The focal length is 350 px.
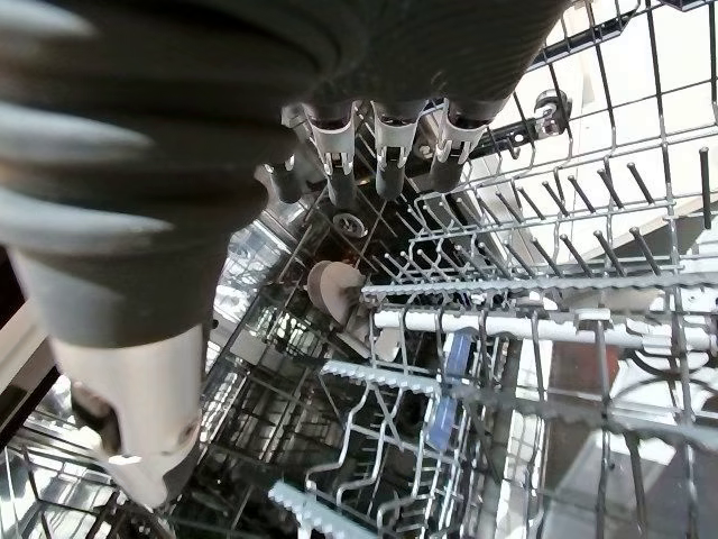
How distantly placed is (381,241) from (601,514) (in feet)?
1.018

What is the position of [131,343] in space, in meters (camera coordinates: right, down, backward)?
(-0.036, 0.009, -0.061)

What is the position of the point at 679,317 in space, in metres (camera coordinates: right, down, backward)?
(0.191, 0.015, -0.200)

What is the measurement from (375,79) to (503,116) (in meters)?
0.408

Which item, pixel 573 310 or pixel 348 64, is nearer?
pixel 348 64

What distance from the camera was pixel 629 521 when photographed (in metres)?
0.189

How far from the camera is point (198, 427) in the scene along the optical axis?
8.4 centimetres

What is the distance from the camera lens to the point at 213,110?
0.050 m

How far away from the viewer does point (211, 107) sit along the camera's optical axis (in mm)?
49

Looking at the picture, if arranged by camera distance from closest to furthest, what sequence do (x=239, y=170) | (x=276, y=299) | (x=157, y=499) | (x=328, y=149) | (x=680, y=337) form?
(x=239, y=170) → (x=157, y=499) → (x=328, y=149) → (x=680, y=337) → (x=276, y=299)

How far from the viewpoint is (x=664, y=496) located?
0.191 metres

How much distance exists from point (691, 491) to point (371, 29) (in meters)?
0.247

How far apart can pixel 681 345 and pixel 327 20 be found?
0.246 meters

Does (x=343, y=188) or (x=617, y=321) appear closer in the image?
(x=343, y=188)

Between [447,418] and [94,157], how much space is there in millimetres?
440

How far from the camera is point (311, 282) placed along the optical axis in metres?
0.340

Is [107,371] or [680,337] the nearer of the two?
[107,371]

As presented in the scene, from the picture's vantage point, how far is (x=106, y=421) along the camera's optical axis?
0.230 feet

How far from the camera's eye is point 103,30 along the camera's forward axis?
0.037m

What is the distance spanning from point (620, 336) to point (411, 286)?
5.67 inches

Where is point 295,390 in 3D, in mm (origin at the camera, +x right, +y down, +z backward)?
(-41, 90, -315)

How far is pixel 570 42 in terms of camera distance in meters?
0.307

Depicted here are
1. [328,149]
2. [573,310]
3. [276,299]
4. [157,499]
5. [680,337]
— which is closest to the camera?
[157,499]
